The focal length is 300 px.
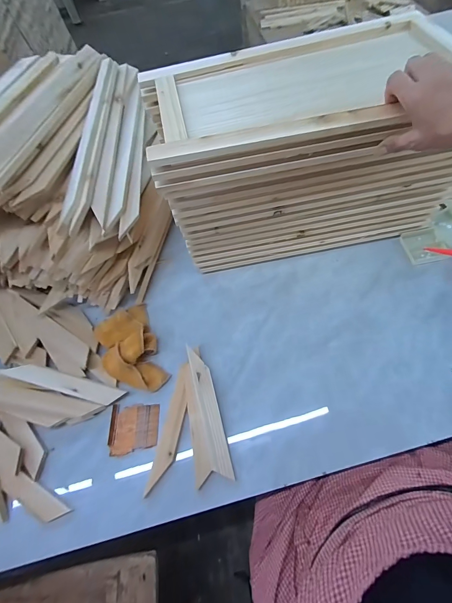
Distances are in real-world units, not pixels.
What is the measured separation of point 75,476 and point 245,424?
24.8 cm

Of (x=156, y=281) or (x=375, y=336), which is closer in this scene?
(x=375, y=336)

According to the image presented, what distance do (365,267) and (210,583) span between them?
0.977m

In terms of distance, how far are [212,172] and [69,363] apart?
1.270 feet

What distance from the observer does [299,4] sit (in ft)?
5.283

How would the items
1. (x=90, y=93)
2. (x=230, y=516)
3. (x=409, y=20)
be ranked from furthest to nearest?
(x=230, y=516), (x=90, y=93), (x=409, y=20)

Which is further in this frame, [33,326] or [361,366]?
[33,326]

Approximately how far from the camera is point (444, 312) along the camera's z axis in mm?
497

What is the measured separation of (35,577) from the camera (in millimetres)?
638

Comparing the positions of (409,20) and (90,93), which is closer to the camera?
(409,20)

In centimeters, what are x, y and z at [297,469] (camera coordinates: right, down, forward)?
(10.2, 23.1, 42.6)

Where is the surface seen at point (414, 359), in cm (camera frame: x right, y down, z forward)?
(30.3, 9.2, 46.4)

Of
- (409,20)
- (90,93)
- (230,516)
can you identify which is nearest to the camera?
(409,20)

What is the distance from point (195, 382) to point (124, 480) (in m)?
0.162

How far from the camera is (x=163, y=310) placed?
56.6cm

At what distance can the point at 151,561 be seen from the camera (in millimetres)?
615

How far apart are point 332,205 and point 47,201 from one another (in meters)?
0.460

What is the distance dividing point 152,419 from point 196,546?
27.91 inches

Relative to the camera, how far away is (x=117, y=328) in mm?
539

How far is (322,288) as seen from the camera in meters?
0.539

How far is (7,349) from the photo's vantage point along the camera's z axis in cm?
54.5

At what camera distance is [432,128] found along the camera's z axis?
28.2cm

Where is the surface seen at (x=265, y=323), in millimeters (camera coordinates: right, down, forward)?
(72, 37, 536)
